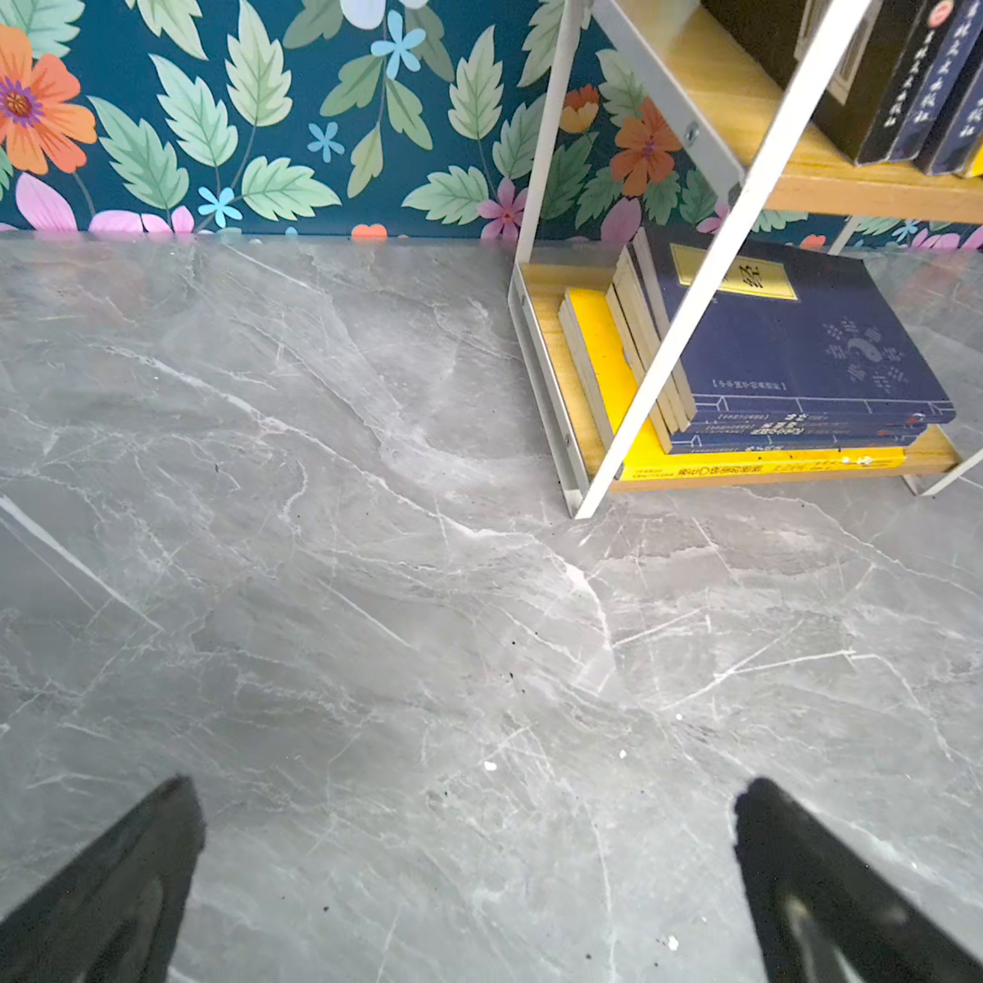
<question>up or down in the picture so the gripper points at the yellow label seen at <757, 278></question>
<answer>up</answer>
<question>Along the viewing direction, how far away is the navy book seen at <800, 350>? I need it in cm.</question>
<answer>34.1</answer>
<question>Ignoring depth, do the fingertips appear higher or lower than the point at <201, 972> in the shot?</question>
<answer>higher</answer>
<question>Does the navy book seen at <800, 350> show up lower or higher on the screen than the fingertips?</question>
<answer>higher</answer>
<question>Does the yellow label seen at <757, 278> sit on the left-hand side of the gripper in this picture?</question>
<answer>no</answer>
